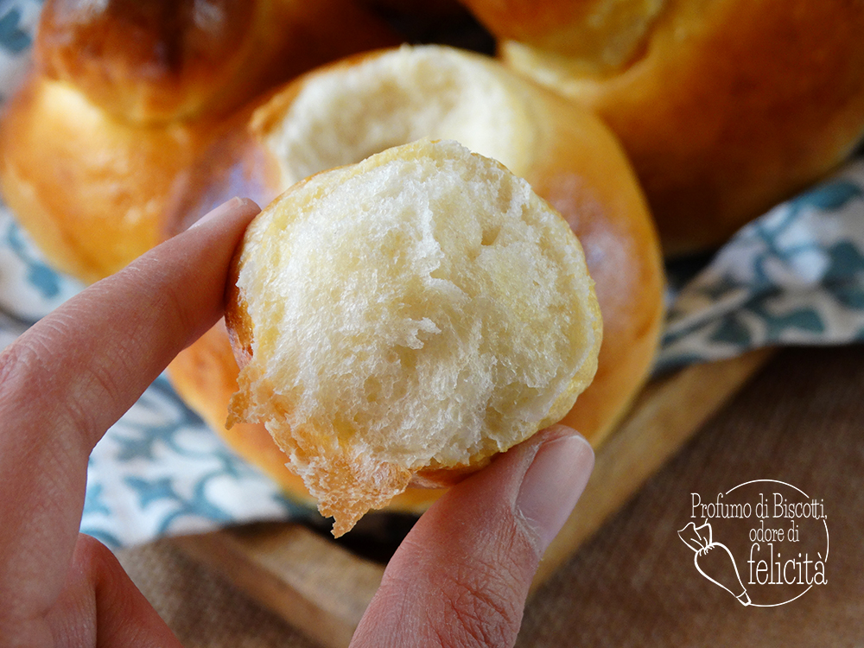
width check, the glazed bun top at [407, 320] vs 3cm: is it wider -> yes
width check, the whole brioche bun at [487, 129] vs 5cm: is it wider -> yes
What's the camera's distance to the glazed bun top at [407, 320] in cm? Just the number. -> 14.1
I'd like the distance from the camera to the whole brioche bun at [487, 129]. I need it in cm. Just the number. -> 19.9
